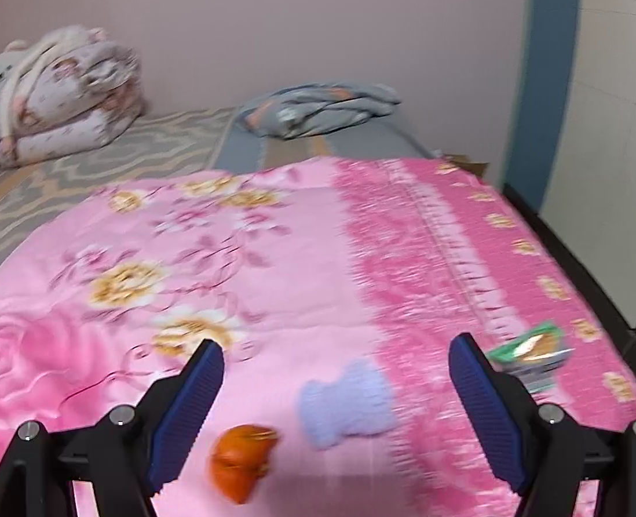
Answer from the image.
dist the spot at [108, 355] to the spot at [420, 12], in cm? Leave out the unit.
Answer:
162.4
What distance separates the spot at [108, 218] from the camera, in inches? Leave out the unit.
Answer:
21.9
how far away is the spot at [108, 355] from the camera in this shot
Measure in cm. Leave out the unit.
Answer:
31.4
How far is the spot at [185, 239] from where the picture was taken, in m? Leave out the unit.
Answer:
0.495
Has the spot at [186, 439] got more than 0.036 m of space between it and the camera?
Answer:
yes
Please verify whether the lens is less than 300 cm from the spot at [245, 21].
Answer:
yes
